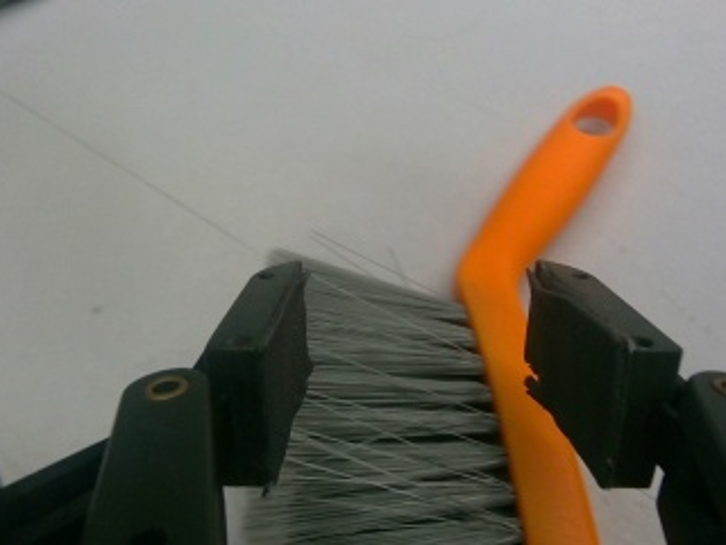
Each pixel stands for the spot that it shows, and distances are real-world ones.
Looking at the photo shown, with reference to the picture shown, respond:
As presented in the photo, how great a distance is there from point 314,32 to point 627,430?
0.23 metres

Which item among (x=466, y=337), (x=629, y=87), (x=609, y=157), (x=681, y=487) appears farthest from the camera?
(x=629, y=87)

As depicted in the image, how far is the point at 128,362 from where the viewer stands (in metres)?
0.15

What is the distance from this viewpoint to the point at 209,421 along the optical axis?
0.06 m

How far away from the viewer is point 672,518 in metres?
0.06

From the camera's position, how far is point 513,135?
0.648ft

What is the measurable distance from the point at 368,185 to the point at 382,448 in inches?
4.02

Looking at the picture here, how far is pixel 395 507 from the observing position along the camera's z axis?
10.9cm

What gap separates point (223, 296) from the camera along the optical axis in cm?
16.5

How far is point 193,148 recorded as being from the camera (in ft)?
0.67

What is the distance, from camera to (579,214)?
6.84 inches

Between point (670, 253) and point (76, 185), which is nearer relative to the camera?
point (670, 253)

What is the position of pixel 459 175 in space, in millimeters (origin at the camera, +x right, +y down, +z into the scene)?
(37, -37, 187)

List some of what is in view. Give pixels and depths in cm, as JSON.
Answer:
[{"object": "brush", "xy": [500, 287], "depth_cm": 14.9}]

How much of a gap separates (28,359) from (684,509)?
174mm

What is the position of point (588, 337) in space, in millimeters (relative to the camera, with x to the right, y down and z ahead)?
(35, 10, 75)

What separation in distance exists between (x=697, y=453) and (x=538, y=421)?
5.5cm

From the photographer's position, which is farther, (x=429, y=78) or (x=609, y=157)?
(x=429, y=78)
